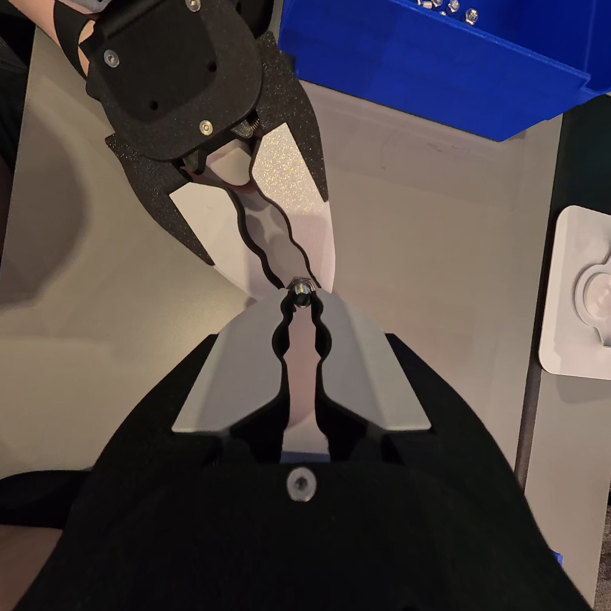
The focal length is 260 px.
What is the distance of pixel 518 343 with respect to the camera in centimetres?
33.5

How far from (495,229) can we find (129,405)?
0.456 metres

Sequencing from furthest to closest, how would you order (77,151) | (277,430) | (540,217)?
(540,217)
(77,151)
(277,430)

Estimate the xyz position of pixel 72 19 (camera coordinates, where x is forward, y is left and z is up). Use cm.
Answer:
(13.2, 12.0, 14.8)

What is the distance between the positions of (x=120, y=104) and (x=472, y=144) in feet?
1.196

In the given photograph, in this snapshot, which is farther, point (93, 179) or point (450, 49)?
point (93, 179)

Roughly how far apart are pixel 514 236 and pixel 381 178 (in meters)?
0.194

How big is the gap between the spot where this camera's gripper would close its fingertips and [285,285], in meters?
0.128

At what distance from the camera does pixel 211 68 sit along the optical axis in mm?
112

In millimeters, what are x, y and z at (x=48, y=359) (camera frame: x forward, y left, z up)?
(228, 228, -48)

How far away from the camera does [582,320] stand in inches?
13.79

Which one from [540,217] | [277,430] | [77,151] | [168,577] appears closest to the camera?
[168,577]

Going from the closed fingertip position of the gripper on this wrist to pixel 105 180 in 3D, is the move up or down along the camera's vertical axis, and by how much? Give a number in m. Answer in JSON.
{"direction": "up", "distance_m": 0.107}

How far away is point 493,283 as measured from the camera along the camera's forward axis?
324 millimetres

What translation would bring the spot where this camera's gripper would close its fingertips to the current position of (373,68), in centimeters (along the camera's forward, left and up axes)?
(9.3, -6.4, 21.3)

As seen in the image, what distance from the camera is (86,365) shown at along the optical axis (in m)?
0.234

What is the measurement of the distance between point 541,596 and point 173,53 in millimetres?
187

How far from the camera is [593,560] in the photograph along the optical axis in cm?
37.2

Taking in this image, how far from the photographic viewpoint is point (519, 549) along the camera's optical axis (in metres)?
0.045

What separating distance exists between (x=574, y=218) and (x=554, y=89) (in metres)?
0.193

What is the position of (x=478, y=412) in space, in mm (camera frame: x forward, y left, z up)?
(325, -219, -136)

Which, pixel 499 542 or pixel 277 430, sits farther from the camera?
pixel 277 430

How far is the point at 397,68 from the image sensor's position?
0.235m

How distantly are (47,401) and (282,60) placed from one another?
314 mm

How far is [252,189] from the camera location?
18.4 centimetres

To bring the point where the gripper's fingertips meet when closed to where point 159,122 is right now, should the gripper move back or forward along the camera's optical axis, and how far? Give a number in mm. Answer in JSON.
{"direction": "back", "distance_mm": 31}

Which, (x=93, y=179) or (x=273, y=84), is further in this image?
(x=93, y=179)
